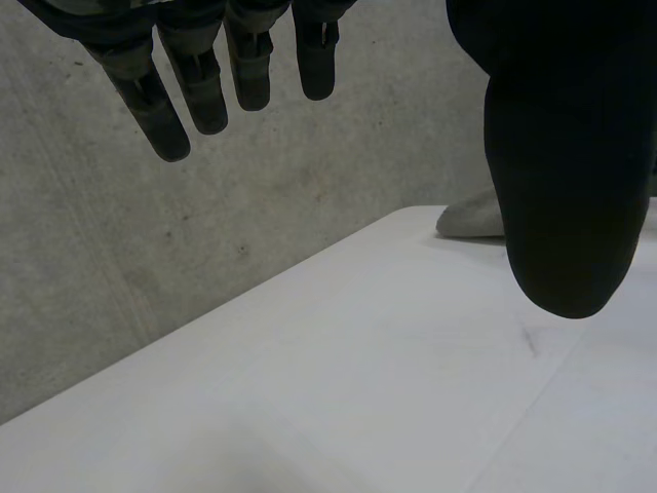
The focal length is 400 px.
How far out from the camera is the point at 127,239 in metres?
0.63

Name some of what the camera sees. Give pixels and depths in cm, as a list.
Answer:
- towel (474,215): 63.1 cm
- table (309,390): 40.7 cm

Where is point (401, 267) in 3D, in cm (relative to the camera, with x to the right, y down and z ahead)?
(11.5, 2.8, 64.1)

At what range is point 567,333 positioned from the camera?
1.236ft

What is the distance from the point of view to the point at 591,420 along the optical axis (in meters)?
0.28

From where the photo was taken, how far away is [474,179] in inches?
47.34

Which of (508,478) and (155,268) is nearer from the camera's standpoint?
(508,478)

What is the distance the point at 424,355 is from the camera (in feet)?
1.33

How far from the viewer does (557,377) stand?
1.080ft

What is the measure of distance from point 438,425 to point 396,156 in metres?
0.77

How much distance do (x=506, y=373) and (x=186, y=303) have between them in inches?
20.68

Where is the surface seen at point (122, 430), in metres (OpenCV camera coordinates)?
(-0.227, 0.199, 0.439)

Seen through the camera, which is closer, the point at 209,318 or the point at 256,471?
the point at 256,471

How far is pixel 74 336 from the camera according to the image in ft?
1.93

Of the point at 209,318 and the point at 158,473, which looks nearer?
the point at 158,473

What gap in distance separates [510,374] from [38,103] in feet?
2.18

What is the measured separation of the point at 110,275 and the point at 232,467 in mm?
401

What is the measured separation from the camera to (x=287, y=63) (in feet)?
2.56
